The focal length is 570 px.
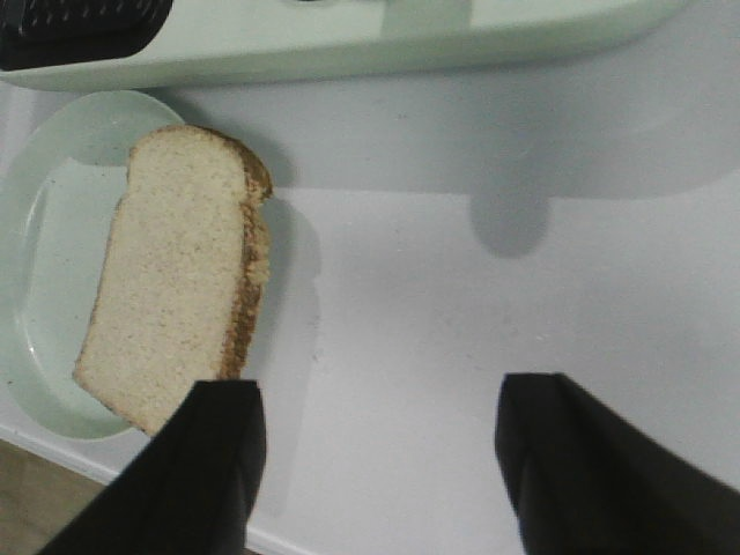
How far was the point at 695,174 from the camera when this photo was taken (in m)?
0.202

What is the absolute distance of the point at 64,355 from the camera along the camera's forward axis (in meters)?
0.329

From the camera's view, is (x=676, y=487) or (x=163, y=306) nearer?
(x=676, y=487)

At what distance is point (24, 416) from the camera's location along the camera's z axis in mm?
344

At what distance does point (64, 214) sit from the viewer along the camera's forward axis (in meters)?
0.344

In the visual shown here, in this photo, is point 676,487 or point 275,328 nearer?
point 676,487

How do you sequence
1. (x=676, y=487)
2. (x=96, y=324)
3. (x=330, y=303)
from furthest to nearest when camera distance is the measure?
(x=96, y=324), (x=330, y=303), (x=676, y=487)

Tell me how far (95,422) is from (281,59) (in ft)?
0.710

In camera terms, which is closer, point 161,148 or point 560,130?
point 560,130

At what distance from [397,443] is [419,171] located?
4.57 inches

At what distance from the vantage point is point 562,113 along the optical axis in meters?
0.226

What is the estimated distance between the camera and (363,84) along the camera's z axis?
267mm

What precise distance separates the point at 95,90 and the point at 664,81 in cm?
27.1

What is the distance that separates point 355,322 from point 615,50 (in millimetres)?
151

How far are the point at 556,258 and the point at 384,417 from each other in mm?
96

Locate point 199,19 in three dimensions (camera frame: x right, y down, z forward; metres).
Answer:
(-0.070, -0.102, 0.239)

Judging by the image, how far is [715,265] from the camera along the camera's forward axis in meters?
0.196

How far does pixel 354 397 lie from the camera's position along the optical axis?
0.815 ft

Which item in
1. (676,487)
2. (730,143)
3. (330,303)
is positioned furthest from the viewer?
(330,303)

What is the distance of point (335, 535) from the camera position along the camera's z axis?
244 mm

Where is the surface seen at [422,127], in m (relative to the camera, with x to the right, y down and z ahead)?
(0.025, -0.060, 0.251)

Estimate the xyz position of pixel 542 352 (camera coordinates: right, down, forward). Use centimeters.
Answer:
(6.7, 3.3, 21.6)

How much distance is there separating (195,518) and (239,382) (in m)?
0.038
